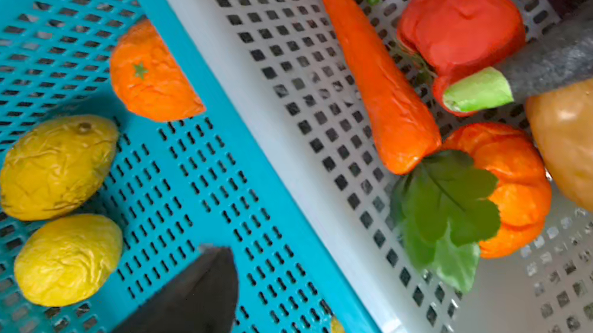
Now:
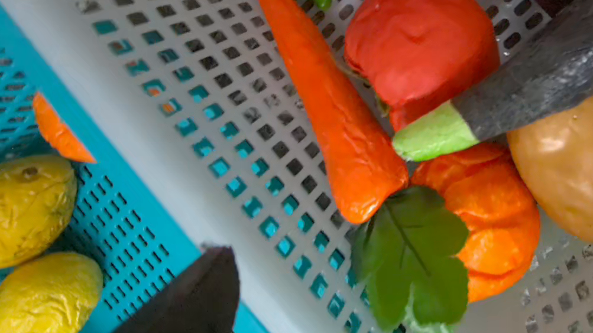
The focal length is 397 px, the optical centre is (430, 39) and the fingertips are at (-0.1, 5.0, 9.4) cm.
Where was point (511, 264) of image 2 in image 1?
[529, 218]
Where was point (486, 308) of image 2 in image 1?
[496, 270]
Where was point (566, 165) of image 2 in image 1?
[579, 132]
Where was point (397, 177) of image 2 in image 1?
[435, 139]
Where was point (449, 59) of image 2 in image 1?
[489, 37]
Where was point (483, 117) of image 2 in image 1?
[519, 76]
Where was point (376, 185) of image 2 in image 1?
[419, 140]
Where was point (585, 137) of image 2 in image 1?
out of view
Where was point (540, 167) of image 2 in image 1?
[556, 135]
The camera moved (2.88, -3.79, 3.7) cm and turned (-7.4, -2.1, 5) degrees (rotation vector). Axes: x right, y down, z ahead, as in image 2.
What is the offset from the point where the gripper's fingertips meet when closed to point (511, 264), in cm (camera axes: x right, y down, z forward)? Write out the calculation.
Match in image 1: (529, 218)
Lens distortion: small
Corrected for the turn = (529, 218) rotated by (7.4, 2.1, -5) degrees = (552, 152)
Shift in y = 152 - 264 = -112 px
Pixels from centre = 152 - 39 = 113 px
Depth = (focal length * move down - pixels from centre * move ahead) / shift = (397 * (-3.79) - 113 * 3.7) / (-112) = (-1504.63 - 418.1) / (-112) = -1922.73 / (-112) = 17.2 cm
Right of the camera: about 3.5 cm
Down from the camera: about 9.2 cm
From the fingertips = (right, down, depth) - fingertips = (3.5, 9.2, 17.2) - (-0.1, 5.0, 9.4) = (3.6, 4.2, 7.8) cm
Between the fingers? no
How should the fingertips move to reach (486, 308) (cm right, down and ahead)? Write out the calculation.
Match in image 1: (496, 270)
Lens distortion: small
Corrected for the turn = (496, 270) rotated by (7.4, 2.1, -5) degrees = (523, 201)
Shift in y = 201 - 308 = -107 px
Pixels from centre = 201 - 39 = 162 px
Depth = (focal length * move down - pixels from centre * move ahead) / shift = (397 * (-3.79) - 162 * 3.7) / (-107) = (-1504.63 - 599.4) / (-107) = -2104.03 / (-107) = 19.7 cm
Right of the camera: about 2.8 cm
Down from the camera: about 12.6 cm
From the fingertips = (right, down, depth) - fingertips = (2.8, 12.6, 19.7) - (-0.1, 5.0, 9.4) = (2.9, 7.6, 10.3) cm
Between the fingers? no
